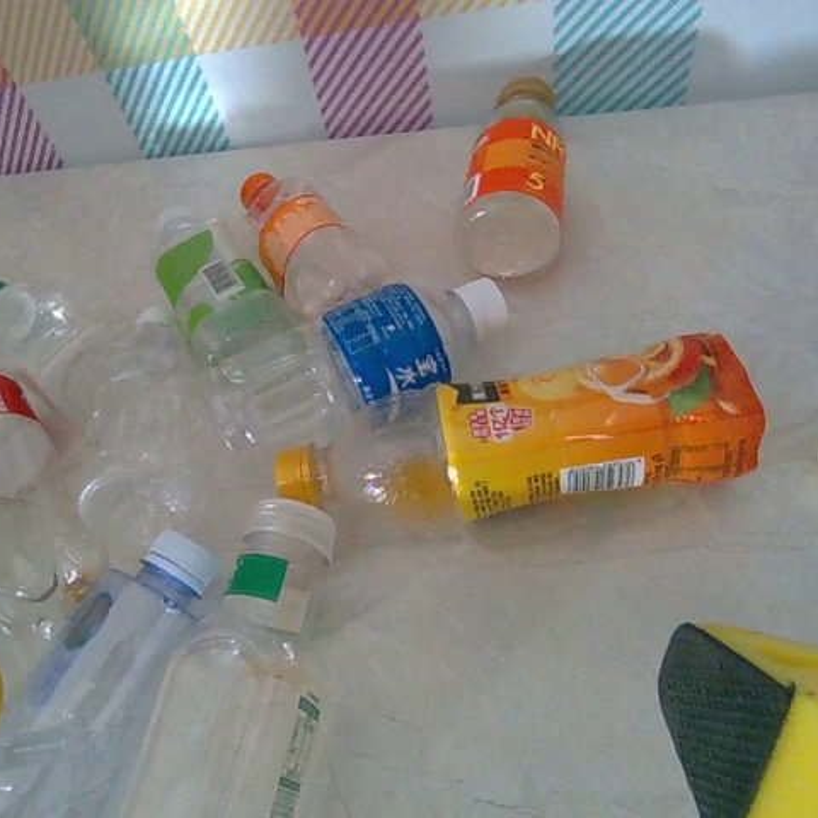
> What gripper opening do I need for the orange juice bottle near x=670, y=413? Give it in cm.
Approx. 5.4cm
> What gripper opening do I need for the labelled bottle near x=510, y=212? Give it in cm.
Approx. 5.3cm
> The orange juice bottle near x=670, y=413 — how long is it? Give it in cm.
Approx. 20.1cm
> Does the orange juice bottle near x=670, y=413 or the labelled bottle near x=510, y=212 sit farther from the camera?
The labelled bottle
